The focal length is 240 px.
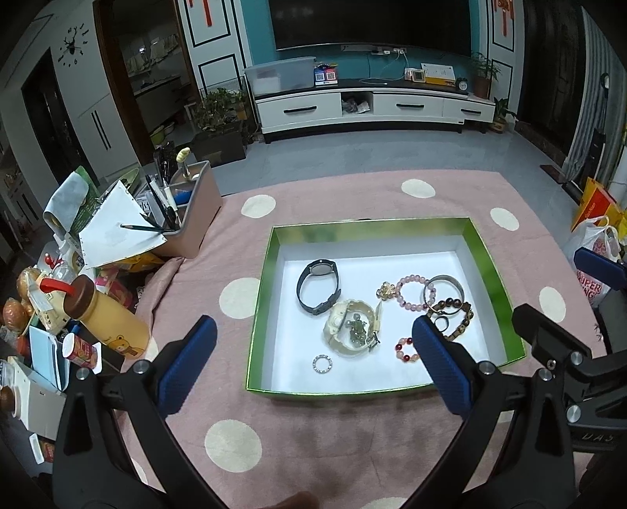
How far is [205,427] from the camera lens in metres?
0.21

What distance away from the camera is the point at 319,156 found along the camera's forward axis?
1.50 metres

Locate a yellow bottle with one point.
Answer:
(105, 317)

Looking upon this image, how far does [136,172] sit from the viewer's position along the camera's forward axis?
1.339 ft

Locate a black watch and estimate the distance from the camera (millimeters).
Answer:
(318, 286), 328 millimeters

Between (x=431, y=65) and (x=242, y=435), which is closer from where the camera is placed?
(x=242, y=435)

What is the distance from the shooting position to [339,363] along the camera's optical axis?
253 mm

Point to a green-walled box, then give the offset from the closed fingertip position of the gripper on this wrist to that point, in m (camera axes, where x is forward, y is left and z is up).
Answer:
(258, 313), offset (0.105, 0.056, -0.032)

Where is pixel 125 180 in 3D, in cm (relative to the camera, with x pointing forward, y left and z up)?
(40.6, 42.7, 15.3)

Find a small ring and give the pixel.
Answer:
(323,363)

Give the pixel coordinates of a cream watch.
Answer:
[349,327]

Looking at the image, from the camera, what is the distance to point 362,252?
1.118 ft

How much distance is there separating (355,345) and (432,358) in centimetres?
18.9

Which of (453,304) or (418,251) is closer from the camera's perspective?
(453,304)

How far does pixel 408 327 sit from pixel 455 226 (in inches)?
6.11

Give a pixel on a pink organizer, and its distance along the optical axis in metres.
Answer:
[192, 211], 0.382 metres

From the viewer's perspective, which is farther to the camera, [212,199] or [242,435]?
[212,199]

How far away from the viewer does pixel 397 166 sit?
4.435ft

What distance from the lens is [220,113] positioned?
1.55m

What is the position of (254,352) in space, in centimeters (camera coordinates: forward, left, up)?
(20.8, 5.6, -9.9)

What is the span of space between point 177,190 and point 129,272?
184 millimetres

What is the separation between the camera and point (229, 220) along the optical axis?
0.45 m

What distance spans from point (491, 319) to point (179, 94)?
408.4 centimetres
